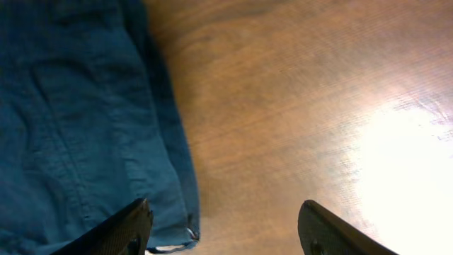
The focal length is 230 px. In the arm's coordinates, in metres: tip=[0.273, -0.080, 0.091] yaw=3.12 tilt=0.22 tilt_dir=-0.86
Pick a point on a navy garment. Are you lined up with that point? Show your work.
Navy garment: pixel (95, 154)
Going straight down, the gripper lands at: (243, 136)
Error right in the picture ≈ -0.141 m
Error up in the picture ≈ -0.024 m
Picture right, in the arm's axes = (cos(yaw), sin(yaw)) = (cos(3.12), sin(3.12)) = (-1.000, 0.022)
Picture up, in the arm's axes = (-sin(yaw), cos(yaw)) = (-0.022, -1.000)
Move = error right * picture right + error up * picture up = -0.141 * (-1.000, 0.022) + (-0.024) * (-0.022, -1.000) = (0.142, 0.021) m
Target = tip + move = (0.273, -0.080) + (0.142, 0.021) = (0.415, -0.059) m
Distance to move = sqrt(0.142^2 + 0.021^2) = 0.144 m
Lined up (within 0.02 m)? 0.144 >= 0.02, so no
